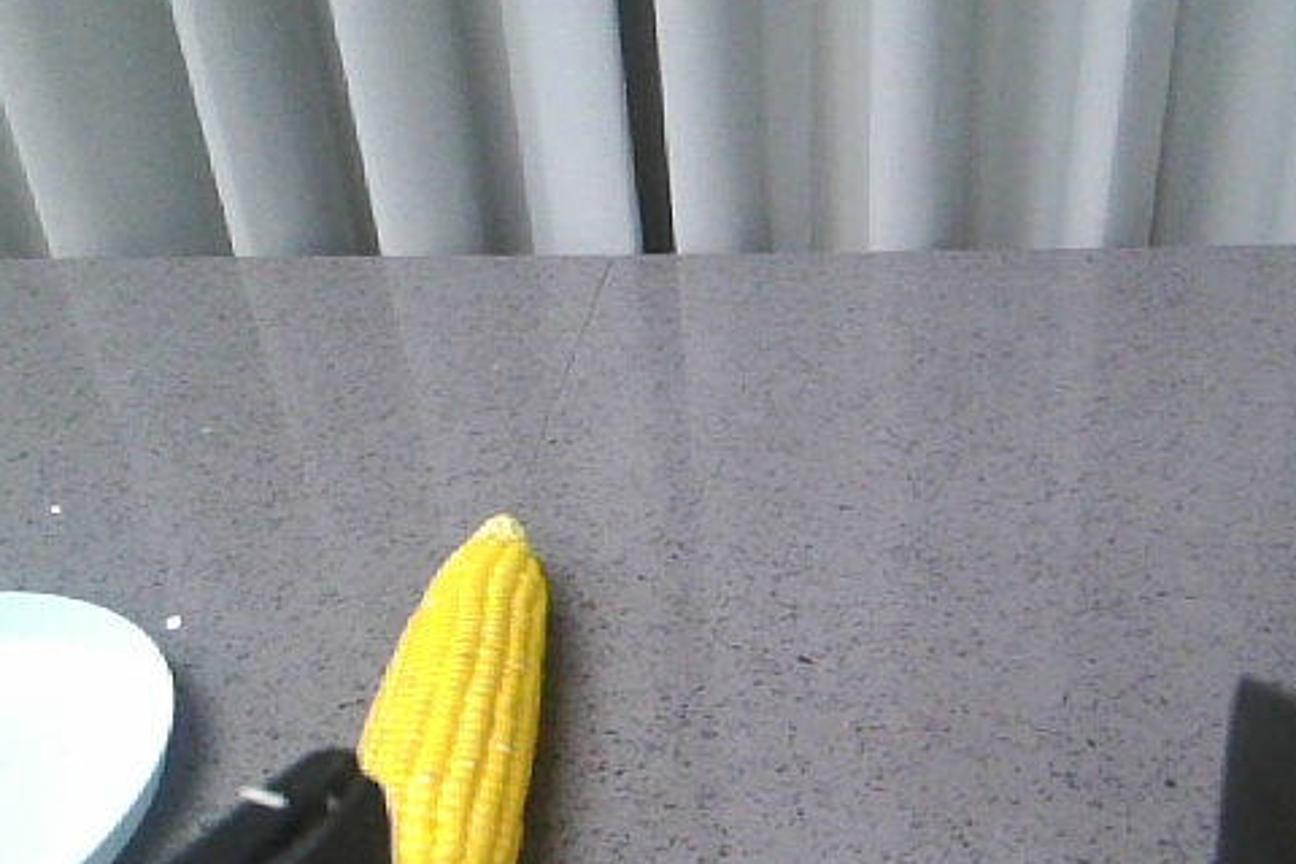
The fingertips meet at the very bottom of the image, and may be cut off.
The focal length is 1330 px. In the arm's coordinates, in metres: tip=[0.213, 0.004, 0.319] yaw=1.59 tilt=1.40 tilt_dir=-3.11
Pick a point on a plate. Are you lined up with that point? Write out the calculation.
Plate: at (49, 684)
Where the gripper would land if it went straight down: below the picture
Gap right in the picture: about -0.266 m
Gap up in the picture: about 0.267 m
Picture right, in the arm's axes = (cos(yaw), sin(yaw)) = (cos(1.59), sin(1.59)) = (-0.019, 1.000)
Picture up, in the arm's axes = (-sin(yaw), cos(yaw)) = (-1.000, -0.019)
Move = gap right * picture right + gap up * picture up = -0.266 * (-0.019, 1.000) + 0.267 * (-1.000, -0.019) = (-0.262, -0.271) m
Goal = tip + move = (0.213, 0.004) + (-0.262, -0.271) = (-0.049, -0.267) m
Distance to move = sqrt((-0.262)^2 + (-0.271)^2) = 0.377 m
Lined up (within 0.02 m)? 0.377 >= 0.02, so no
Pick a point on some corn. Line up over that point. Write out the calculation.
Corn: at (452, 730)
Where the gripper would land if it went straight down: below the picture
Gap right in the picture: about -0.108 m
Gap up in the picture: about 0.198 m
Picture right, in the arm's axes = (cos(yaw), sin(yaw)) = (cos(1.59), sin(1.59)) = (-0.019, 1.000)
Picture up, in the arm's axes = (-sin(yaw), cos(yaw)) = (-1.000, -0.019)
Move = gap right * picture right + gap up * picture up = -0.108 * (-0.019, 1.000) + 0.198 * (-1.000, -0.019) = (-0.196, -0.112) m
Goal = tip + move = (0.213, 0.004) + (-0.196, -0.112) = (0.017, -0.108) m
Distance to move = sqrt((-0.196)^2 + (-0.112)^2) = 0.226 m
Lined up to begin with (within 0.02 m)? 0.226 >= 0.02, so no
